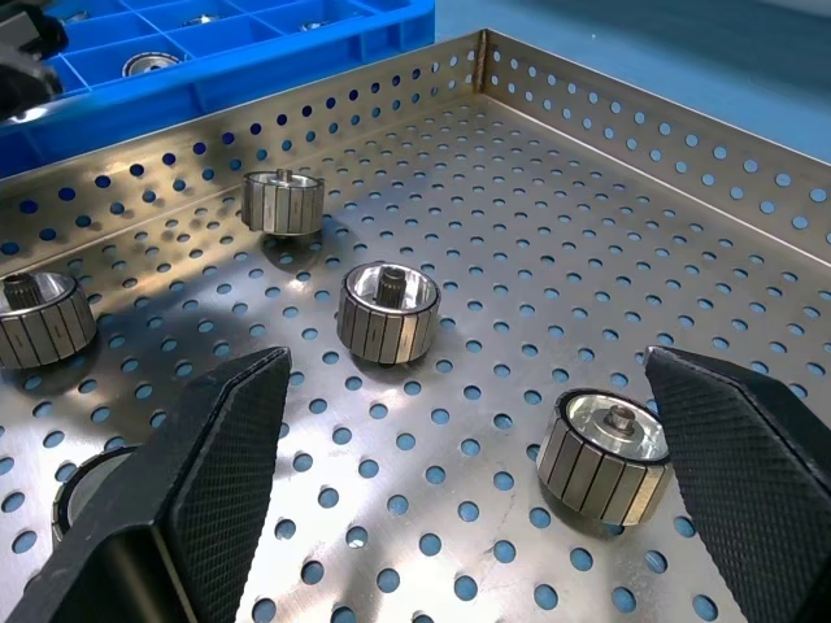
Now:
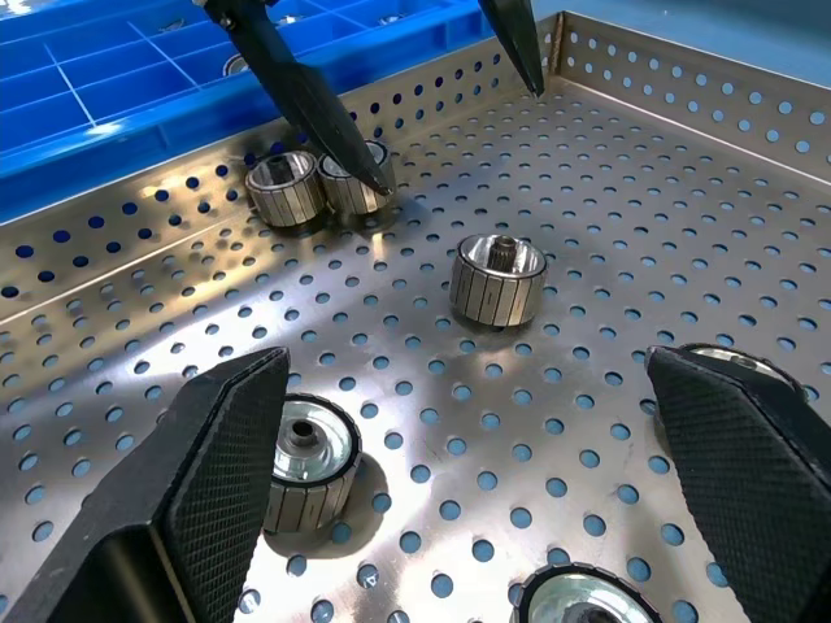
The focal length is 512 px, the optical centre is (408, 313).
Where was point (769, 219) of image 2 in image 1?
[673, 252]
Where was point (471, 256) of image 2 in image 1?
[358, 288]
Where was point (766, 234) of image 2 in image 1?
[670, 267]
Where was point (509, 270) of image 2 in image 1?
[397, 304]
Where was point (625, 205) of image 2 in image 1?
[534, 232]
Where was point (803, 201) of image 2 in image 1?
[706, 234]
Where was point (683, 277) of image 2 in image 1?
[584, 310]
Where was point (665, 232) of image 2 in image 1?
[571, 262]
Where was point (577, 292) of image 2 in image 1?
[475, 325]
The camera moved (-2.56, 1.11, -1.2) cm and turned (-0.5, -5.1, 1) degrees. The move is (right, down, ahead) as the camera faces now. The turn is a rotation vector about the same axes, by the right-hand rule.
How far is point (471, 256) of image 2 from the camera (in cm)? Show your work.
Match in image 1: (358, 288)
Lens distortion: small
Corrected for the turn = (358, 288) rotated by (0.5, 5.1, -1) degrees = (403, 284)
Parallax in x = 403 - 471 = -68 px
Pixels from centre = 403 - 408 = -5 px
Depth = (focal length * move right - pixels from centre * move ahead) / parallax = (512 * (-2.56) - (-5) * (-1.2)) / (-68) = (-1310.72 - 6) / (-68) = -1316.72 / (-68) = 19.4 cm
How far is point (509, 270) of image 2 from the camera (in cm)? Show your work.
Match in image 1: (397, 304)
Lens distortion: small
Corrected for the turn = (397, 304) rotated by (0.5, 5.1, -1) degrees = (442, 299)
Parallax in x = 442 - 509 = -67 px
Pixels from centre = 442 - 408 = 34 px
Depth = (focal length * move right - pixels from centre * move ahead) / parallax = (512 * (-2.56) - 34 * (-1.2)) / (-67) = (-1310.72 - (-40.8)) / (-67) = -1269.92 / (-67) = 19.0 cm
